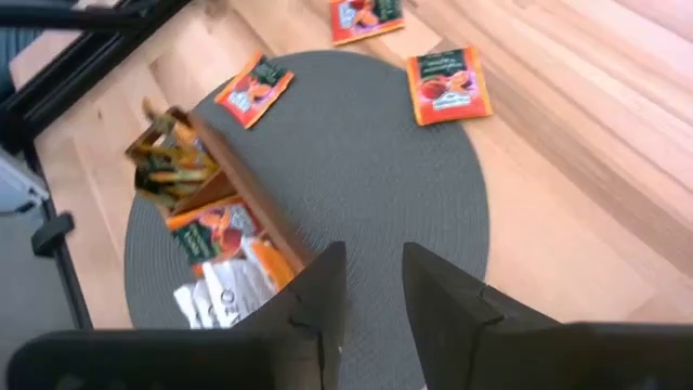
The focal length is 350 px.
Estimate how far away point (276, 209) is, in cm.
33.1
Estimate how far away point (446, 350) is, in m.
0.073
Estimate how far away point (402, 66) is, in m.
0.348
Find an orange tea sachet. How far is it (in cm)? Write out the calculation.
Position in the image: (446, 76)
Edge pixels: (410, 93), (483, 80)
Size in pixels = √((483 − 410)² + (93 − 80)²) = 74 px
Actual size ≈ 6.5 cm
Depth = focal length × actual size ÷ size in pixels = 350 × 6.5 ÷ 74 = 30.7 cm
